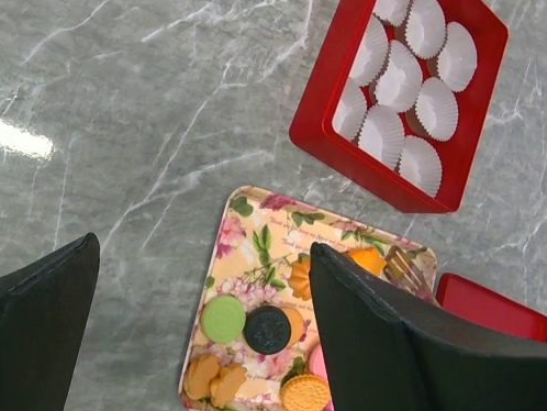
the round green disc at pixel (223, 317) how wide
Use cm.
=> 4.3
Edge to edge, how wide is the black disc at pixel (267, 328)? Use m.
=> 0.045
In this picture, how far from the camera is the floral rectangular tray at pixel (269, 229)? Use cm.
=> 43.1
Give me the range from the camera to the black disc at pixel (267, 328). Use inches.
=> 16.0
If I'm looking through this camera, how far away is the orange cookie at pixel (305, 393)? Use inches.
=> 16.6
